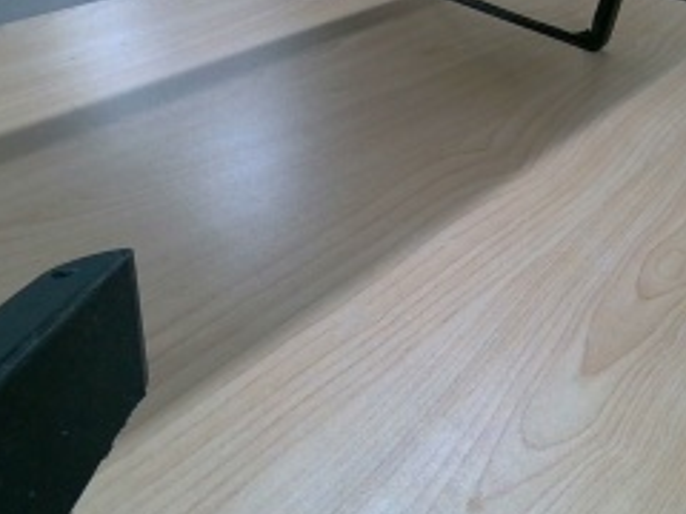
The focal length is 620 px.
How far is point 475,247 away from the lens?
30.7 centimetres

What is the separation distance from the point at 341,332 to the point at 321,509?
77 millimetres

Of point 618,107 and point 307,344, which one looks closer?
point 307,344

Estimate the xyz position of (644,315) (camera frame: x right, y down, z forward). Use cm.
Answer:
(13.5, 2.6, 27.5)

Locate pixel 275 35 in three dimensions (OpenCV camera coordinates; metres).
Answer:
(-0.053, -0.175, 0.485)

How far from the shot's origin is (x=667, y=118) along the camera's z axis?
1.332 feet

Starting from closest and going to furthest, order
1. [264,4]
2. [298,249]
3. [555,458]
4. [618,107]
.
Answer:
[555,458] < [298,249] < [618,107] < [264,4]

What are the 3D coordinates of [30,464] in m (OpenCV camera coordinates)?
(-0.033, 0.022, 0.068)

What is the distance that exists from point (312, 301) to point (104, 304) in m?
0.197

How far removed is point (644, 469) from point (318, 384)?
12.3 cm

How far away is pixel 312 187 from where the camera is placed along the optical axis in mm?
341

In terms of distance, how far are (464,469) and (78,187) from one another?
246 mm

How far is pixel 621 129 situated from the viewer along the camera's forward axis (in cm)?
39.4

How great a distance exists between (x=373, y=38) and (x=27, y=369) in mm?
464

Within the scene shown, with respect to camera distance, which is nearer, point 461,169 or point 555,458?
point 555,458

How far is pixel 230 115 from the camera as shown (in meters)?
0.393

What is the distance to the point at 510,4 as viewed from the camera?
55.2 centimetres

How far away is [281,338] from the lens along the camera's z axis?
262 mm

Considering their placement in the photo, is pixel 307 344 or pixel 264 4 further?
pixel 264 4

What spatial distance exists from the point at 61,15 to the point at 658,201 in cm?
46.8

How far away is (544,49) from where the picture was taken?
48.2 cm

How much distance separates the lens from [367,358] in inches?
10.07

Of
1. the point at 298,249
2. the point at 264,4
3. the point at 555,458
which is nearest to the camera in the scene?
the point at 555,458
